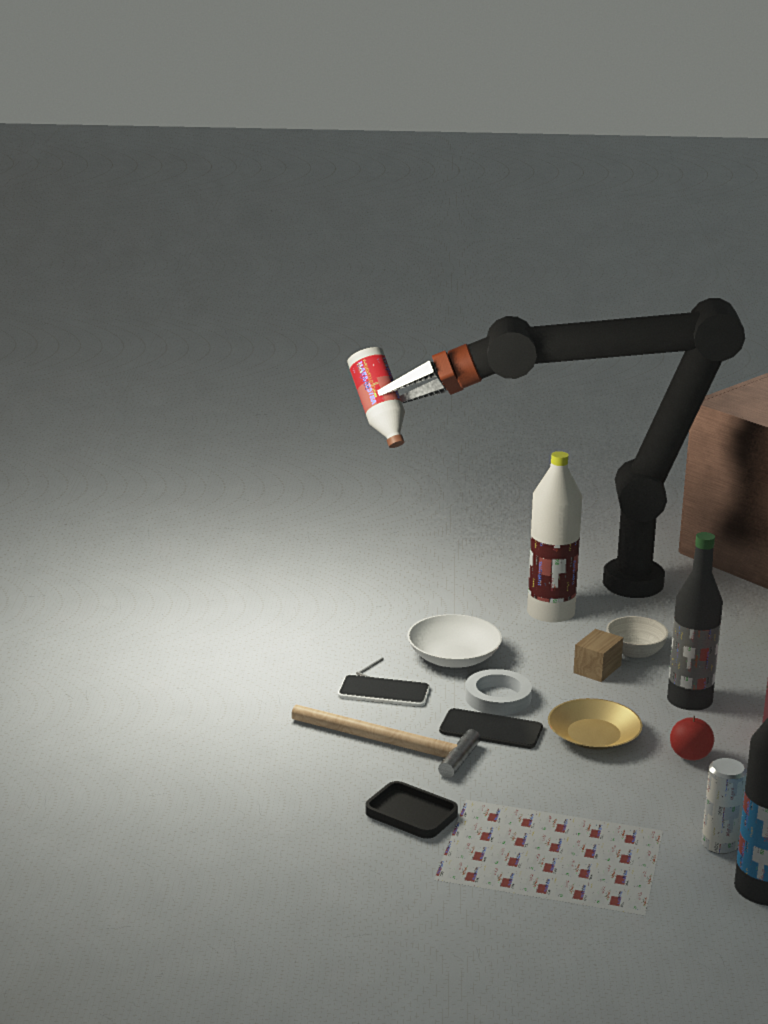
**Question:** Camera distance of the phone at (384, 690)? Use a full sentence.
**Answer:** The depth of the phone at (384, 690) is 2.92 m.

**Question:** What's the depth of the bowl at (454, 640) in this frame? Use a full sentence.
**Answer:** The bowl at (454, 640) has a depth from the camera of 3.09 m.

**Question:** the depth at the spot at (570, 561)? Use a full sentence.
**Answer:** Judging by eye, the spot at (570, 561) is 3.13 m from the camera.

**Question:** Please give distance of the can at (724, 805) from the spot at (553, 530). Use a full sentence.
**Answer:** A straight line from the can at (724, 805) to the spot at (553, 530) would be 0.75 m long.

